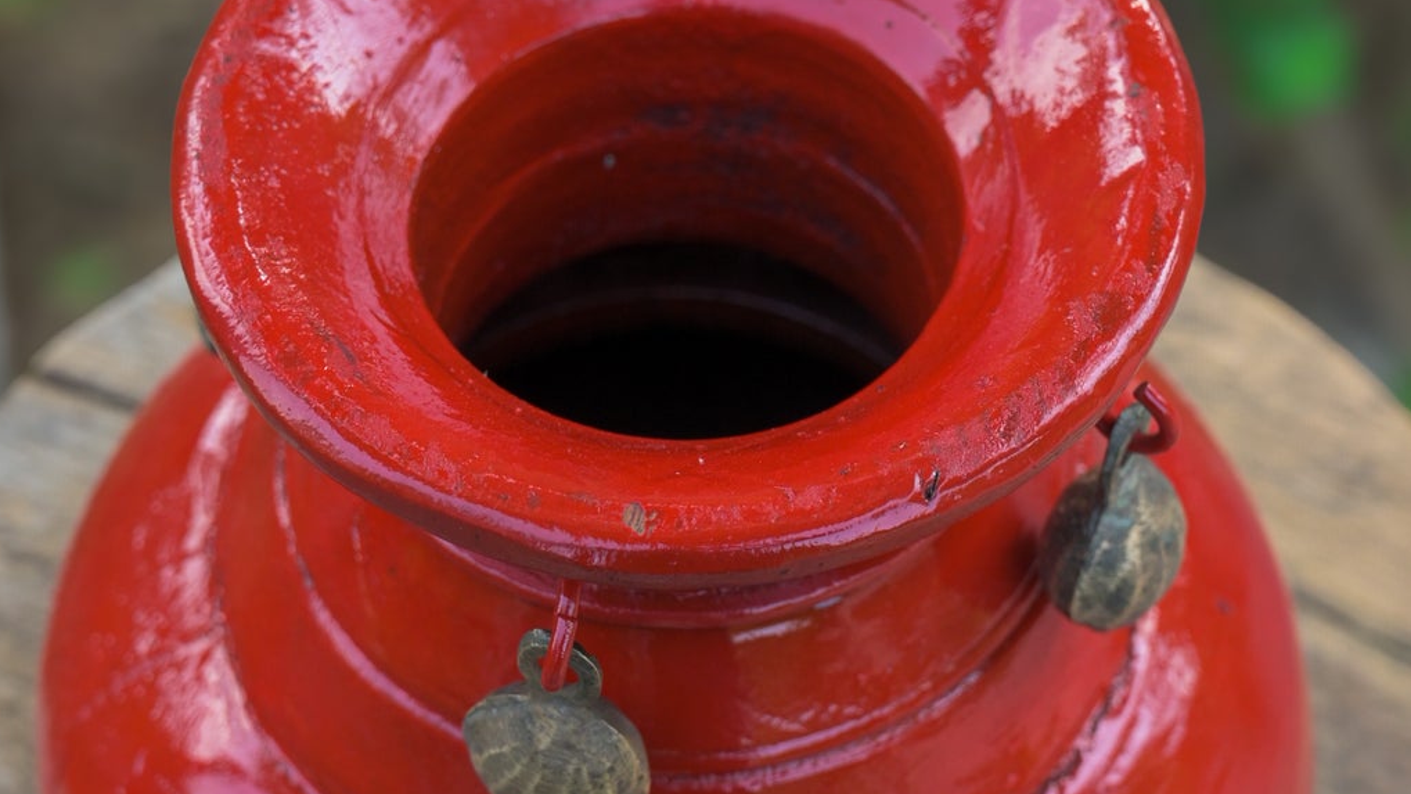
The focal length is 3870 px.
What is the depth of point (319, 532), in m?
0.636
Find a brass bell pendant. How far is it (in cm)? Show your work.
Location: (1115, 534)
Edges: (1090, 625), (1147, 406)
Size in the image = sqrt((1147 - 1090)^2 + (625 - 406)^2) = 226 px
Physical size ≈ 3.6 cm
Depth = focal length * physical size / size in the image = 3870 * 3.6 / 226 = 61.6 cm
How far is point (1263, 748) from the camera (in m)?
0.672
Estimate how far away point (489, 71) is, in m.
0.609
